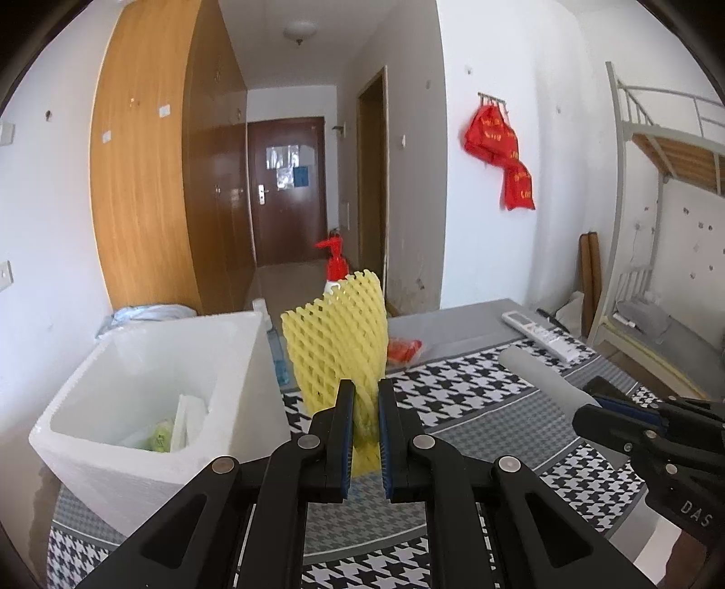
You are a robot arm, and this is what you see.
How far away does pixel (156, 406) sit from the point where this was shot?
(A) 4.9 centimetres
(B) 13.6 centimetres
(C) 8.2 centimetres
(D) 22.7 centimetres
D
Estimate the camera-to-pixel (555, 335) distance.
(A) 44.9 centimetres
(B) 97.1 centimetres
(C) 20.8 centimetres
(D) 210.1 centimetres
A
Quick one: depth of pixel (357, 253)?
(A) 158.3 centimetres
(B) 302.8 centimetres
B
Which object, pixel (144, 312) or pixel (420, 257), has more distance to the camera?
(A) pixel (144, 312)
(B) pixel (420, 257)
B
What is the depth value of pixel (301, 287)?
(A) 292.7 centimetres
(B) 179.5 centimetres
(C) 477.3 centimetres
A
